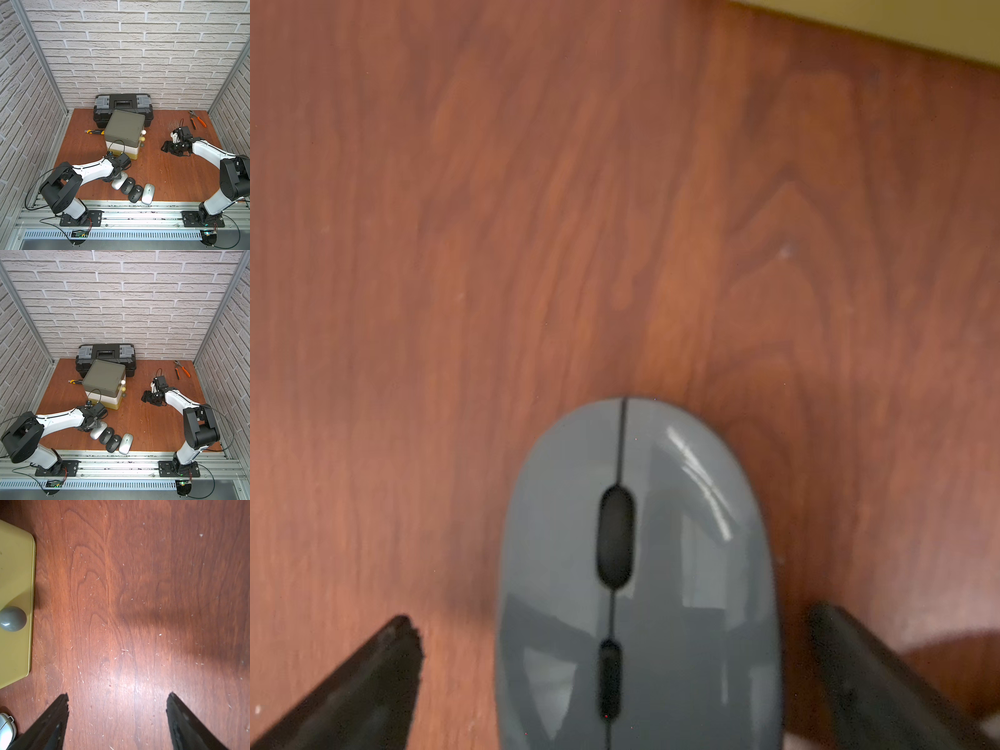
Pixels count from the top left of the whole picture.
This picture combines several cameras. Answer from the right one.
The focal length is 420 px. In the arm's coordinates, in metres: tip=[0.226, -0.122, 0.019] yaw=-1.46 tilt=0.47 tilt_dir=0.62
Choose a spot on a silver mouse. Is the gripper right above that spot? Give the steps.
Silver mouse: pixel (686, 571)
Where the gripper would land: (621, 623)
Offset right in the picture ≈ 0.015 m
Offset up in the picture ≈ 0.015 m
Picture right, in the arm's axes = (cos(yaw), sin(yaw)) = (cos(-1.46), sin(-1.46)) = (0.111, -0.994)
Picture up, in the arm's axes = (-sin(yaw), cos(yaw)) = (0.994, 0.111)
Move = offset right × picture right + offset up × picture up = 0.015 × (0.111, -0.994) + 0.015 × (0.994, 0.111) = (0.017, -0.013) m
New position = tip + move = (0.226, -0.122) + (0.017, -0.013) = (0.243, -0.135) m
Distance to move = √(0.017² + (-0.013)²) = 0.021 m
Lined up (within 0.02 m)? 0.021 ≥ 0.02, so no
